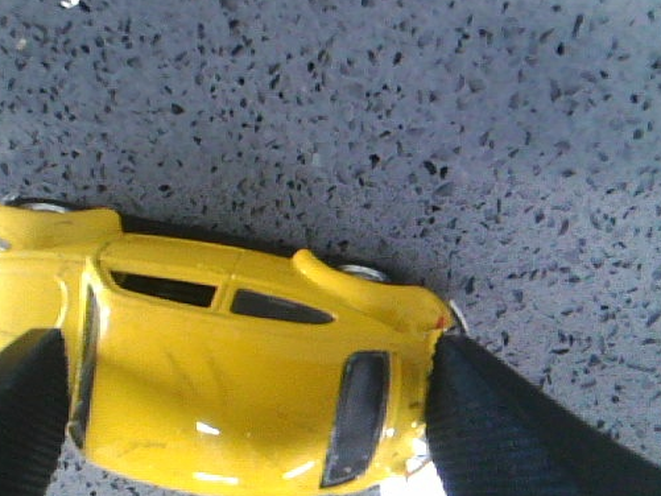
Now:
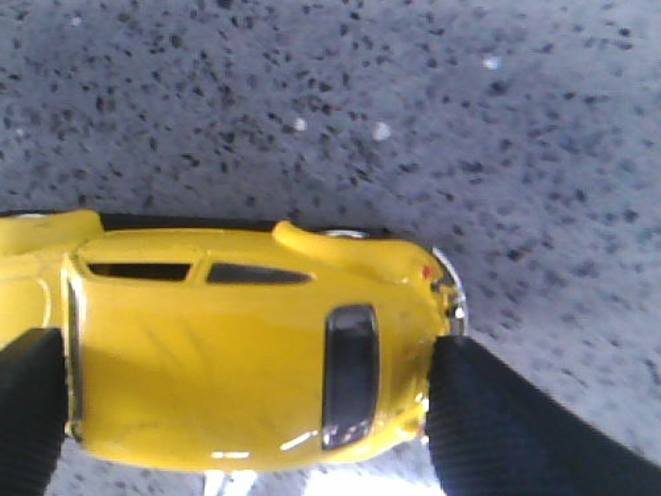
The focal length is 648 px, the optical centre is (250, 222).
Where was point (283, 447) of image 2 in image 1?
moved
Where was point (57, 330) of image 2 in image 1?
moved
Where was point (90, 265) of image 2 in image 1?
moved
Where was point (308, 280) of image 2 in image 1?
moved
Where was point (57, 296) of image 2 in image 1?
moved
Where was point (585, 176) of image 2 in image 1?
out of view
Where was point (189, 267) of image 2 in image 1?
moved
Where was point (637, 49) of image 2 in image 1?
out of view
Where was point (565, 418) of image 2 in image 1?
on the gripper
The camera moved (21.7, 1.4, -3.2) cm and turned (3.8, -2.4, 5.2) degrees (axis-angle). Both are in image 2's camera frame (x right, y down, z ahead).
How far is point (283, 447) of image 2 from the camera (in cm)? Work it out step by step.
Same point in image 1: it moved, so can't triangulate
Depth by eye ≈ 10.8 cm
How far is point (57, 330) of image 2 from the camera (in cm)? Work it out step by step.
Same point in image 1: it moved, so can't triangulate
Depth by eye ≈ 11.2 cm
